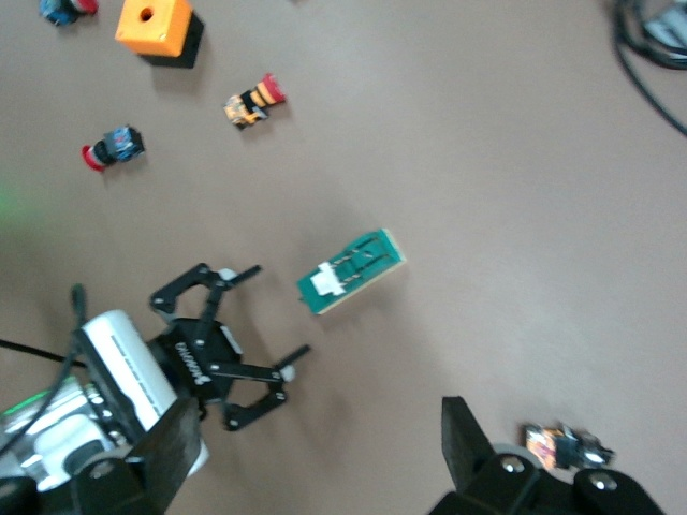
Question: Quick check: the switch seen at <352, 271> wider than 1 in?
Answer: Yes.

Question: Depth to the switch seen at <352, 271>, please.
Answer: The distance between the lens and the switch seen at <352, 271> is 45.9 cm.

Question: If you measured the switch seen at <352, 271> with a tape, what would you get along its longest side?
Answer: End to end, the switch seen at <352, 271> spans about 12.4 cm.

